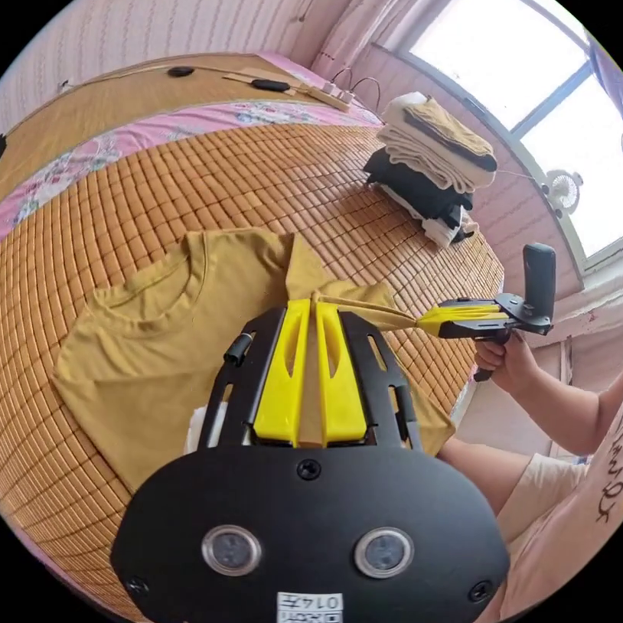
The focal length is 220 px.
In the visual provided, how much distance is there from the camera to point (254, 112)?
19.45 inches

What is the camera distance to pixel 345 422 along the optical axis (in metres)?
0.064

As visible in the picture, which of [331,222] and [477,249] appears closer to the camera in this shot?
[331,222]

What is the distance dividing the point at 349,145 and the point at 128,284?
2.480 ft

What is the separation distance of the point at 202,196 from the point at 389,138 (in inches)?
18.35

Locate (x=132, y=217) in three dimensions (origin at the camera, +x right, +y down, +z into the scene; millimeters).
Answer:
(-330, -166, 290)

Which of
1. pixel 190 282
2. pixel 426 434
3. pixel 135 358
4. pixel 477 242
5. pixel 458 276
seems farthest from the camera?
pixel 477 242

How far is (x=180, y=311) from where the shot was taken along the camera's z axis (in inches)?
11.41

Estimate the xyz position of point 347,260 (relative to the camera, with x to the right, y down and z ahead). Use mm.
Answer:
(76, -106, 436)

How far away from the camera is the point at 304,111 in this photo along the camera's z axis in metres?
0.593

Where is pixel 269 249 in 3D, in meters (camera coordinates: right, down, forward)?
(-0.077, -0.112, 0.373)

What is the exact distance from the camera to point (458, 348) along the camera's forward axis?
49.1 cm

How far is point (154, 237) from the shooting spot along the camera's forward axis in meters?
0.300

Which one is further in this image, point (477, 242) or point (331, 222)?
point (477, 242)

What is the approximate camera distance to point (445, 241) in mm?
537

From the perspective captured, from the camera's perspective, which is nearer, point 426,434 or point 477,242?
point 426,434

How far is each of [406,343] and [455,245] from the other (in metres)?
0.491

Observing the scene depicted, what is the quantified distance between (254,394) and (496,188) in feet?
6.015

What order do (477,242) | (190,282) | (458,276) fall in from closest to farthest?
(190,282)
(458,276)
(477,242)

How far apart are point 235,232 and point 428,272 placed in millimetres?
490

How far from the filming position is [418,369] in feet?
1.373

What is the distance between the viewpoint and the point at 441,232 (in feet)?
1.743

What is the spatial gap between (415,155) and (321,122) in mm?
420
